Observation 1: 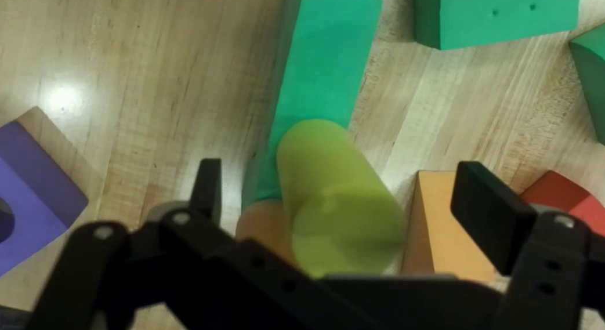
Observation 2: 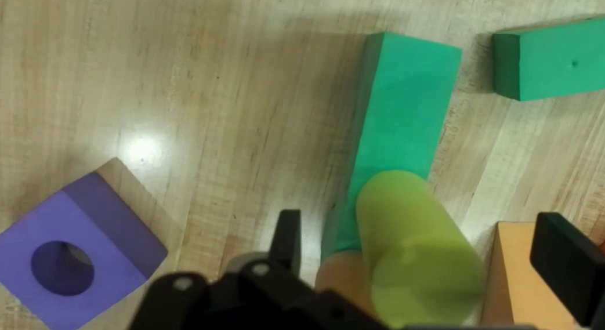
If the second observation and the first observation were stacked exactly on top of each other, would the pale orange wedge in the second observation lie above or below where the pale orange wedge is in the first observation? below
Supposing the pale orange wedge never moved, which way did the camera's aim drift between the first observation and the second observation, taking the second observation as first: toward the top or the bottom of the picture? the bottom
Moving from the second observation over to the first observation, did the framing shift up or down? down
